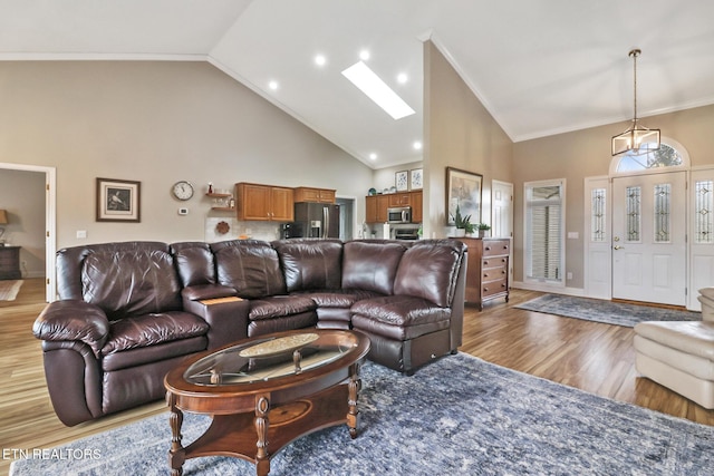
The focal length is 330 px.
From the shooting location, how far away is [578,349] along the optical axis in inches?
128

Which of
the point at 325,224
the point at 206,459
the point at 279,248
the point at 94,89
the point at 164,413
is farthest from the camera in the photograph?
the point at 325,224

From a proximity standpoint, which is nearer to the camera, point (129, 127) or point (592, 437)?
point (592, 437)

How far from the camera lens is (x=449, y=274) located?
290 cm

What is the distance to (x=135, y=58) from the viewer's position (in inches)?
204

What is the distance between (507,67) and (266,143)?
447 centimetres

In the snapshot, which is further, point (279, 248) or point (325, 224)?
point (325, 224)

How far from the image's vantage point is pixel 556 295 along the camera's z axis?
230 inches

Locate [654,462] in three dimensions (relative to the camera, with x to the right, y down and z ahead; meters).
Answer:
(1.44, 1.08, 1.60)

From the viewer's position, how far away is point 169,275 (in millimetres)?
2789

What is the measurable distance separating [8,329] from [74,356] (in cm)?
318

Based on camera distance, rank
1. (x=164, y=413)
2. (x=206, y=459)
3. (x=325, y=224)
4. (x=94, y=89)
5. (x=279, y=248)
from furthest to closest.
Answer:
(x=325, y=224), (x=94, y=89), (x=279, y=248), (x=164, y=413), (x=206, y=459)

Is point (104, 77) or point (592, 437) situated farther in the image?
point (104, 77)

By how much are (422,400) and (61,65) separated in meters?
6.37

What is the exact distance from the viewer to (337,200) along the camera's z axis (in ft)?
26.9

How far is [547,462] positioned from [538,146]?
19.9 ft

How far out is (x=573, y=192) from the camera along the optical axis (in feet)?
19.4

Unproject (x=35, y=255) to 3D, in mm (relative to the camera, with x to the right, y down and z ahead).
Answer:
(-7701, 427, 7934)

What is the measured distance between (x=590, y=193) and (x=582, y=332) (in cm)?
305

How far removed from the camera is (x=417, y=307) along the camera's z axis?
2684mm

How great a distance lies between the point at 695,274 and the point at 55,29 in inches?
362

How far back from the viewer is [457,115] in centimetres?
507

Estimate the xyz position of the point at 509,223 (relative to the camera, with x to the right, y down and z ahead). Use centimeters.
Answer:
(300, -29, 654)
